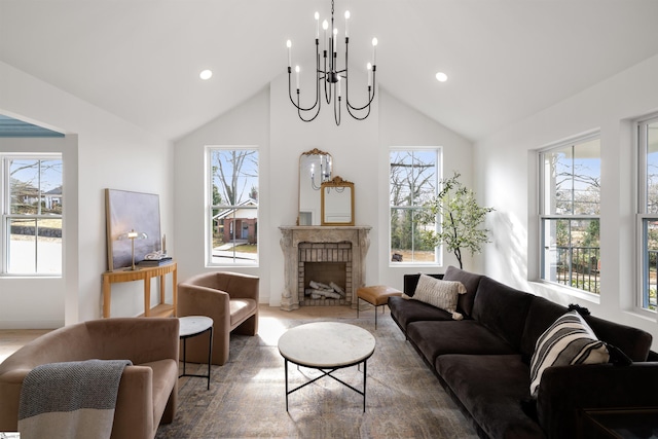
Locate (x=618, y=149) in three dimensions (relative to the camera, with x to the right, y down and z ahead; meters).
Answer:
(2.35, -0.57, 2.54)

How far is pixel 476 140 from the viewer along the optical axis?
15.9ft

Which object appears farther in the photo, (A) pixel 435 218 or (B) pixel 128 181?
(A) pixel 435 218

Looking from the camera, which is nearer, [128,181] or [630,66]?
[630,66]

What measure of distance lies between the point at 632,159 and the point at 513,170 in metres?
1.43

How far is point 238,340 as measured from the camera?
3.35 meters

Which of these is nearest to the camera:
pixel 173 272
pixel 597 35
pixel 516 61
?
pixel 597 35

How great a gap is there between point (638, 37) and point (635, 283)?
185 centimetres

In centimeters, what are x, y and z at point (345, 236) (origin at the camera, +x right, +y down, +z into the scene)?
(25, 26, 462)

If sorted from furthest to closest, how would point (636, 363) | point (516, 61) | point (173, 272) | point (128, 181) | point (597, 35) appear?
point (173, 272) → point (128, 181) → point (516, 61) → point (597, 35) → point (636, 363)

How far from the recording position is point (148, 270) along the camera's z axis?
11.8 feet

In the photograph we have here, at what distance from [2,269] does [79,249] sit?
5.33 ft

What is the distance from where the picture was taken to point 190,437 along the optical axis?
6.22ft

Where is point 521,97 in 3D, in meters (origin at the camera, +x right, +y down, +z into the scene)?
(2.07, -1.31, 3.36)

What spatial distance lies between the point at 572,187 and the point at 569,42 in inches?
57.5

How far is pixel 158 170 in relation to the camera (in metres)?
4.46

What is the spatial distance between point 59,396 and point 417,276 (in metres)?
3.22

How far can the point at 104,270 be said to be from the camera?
3383 millimetres

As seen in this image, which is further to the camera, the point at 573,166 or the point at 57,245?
the point at 57,245

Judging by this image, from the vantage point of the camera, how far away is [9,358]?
1.46 meters

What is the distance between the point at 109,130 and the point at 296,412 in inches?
136

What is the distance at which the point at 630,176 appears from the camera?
8.33 ft

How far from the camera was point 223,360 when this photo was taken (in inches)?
110
